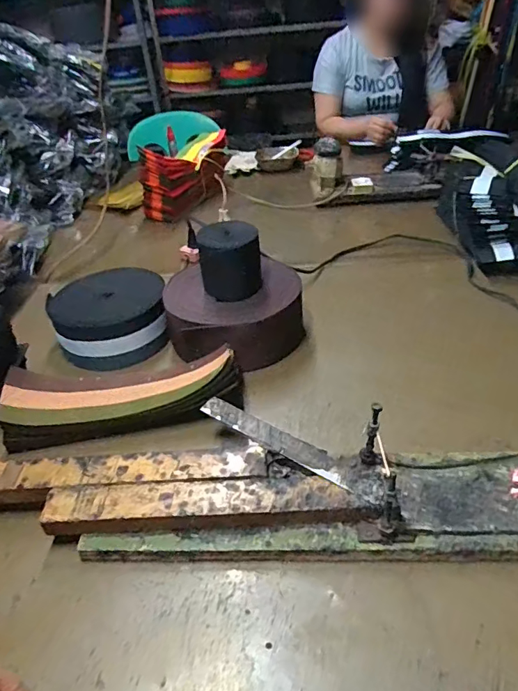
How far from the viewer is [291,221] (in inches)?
46.49

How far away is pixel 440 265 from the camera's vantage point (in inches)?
33.47

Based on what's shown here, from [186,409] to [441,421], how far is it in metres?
0.301

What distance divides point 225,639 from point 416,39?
185.2 centimetres

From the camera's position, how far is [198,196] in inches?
47.78

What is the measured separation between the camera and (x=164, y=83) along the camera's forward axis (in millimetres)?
2262

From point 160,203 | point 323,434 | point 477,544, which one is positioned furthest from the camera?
point 160,203

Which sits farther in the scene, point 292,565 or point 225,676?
point 292,565

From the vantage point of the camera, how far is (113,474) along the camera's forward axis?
0.471 metres

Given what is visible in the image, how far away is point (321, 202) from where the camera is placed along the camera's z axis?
116.2 centimetres

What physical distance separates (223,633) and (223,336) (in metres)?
0.348

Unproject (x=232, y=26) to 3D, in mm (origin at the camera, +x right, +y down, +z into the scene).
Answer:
(-123, -1468, 2181)

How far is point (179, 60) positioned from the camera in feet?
7.233

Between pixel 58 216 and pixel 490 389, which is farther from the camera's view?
pixel 58 216

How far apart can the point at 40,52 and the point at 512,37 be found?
1664 millimetres

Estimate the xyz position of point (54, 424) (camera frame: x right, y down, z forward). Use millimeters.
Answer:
(-239, 92, 554)

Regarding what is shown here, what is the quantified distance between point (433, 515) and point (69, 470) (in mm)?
358

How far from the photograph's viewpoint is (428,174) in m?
1.161

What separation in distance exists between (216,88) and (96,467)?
2.309m

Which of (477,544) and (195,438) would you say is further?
(195,438)

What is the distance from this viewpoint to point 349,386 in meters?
0.617

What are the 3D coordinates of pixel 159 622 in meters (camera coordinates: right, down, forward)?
(-0.084, 0.233, 0.400)

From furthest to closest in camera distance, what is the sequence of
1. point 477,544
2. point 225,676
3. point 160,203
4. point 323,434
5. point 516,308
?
1. point 160,203
2. point 516,308
3. point 323,434
4. point 477,544
5. point 225,676
